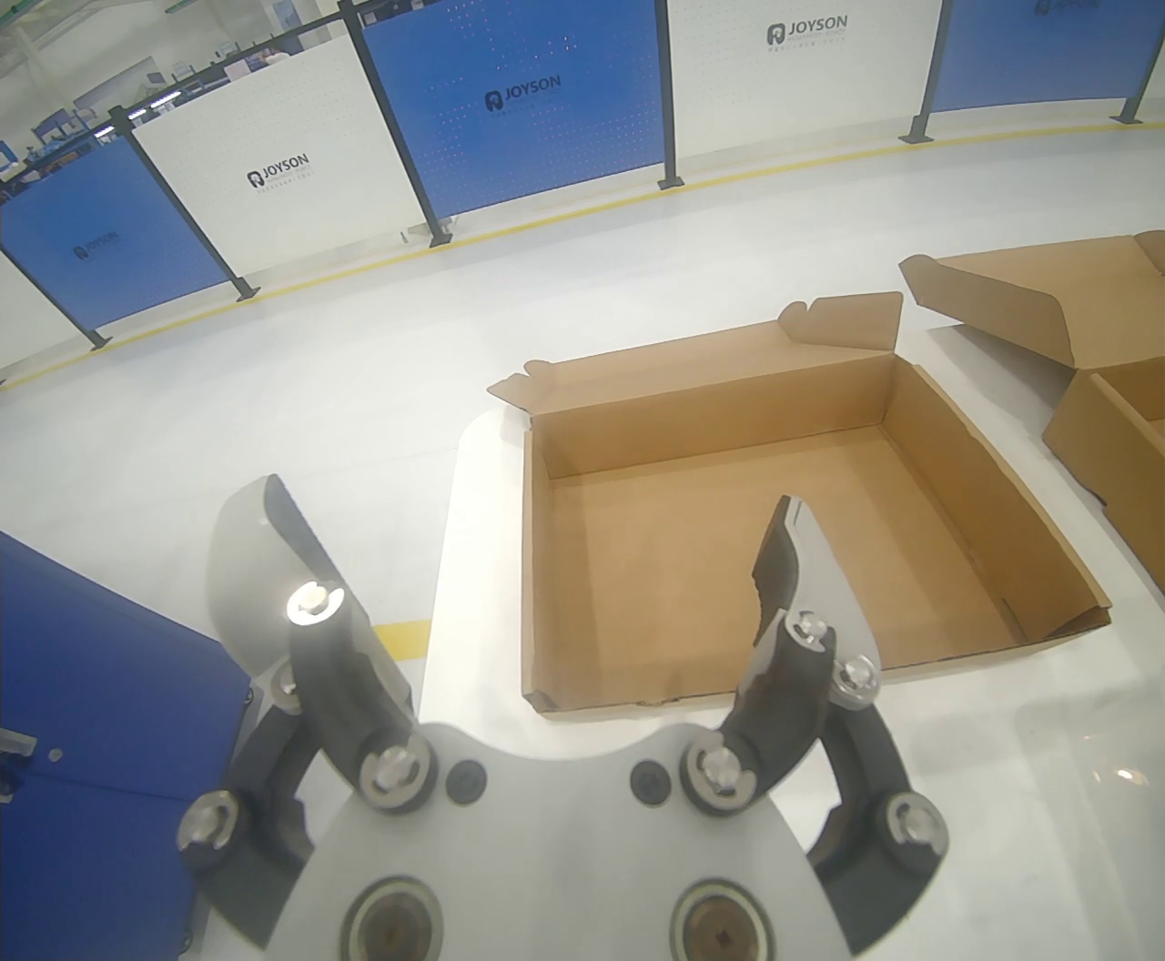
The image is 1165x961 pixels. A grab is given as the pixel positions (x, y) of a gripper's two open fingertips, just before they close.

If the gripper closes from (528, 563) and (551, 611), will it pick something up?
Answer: No

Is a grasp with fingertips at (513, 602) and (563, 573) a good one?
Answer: Yes

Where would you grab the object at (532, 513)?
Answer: [[513, 602], [563, 570]]

